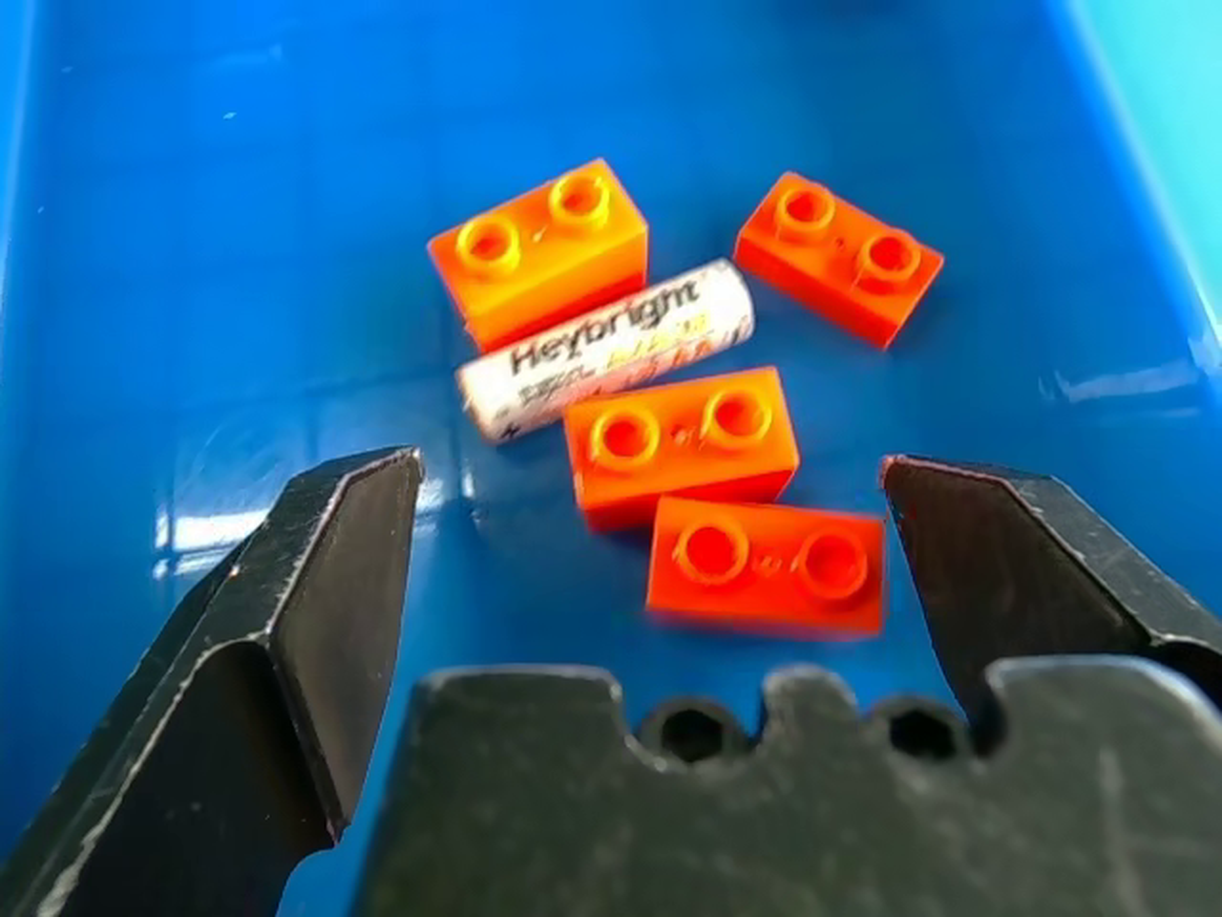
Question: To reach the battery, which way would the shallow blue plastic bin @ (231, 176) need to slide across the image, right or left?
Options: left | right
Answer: right

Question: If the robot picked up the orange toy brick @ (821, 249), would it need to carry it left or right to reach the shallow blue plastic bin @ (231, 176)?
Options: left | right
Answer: left

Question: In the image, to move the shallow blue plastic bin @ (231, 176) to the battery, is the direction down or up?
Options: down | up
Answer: down

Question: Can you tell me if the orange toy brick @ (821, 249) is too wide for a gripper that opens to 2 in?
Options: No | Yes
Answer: No

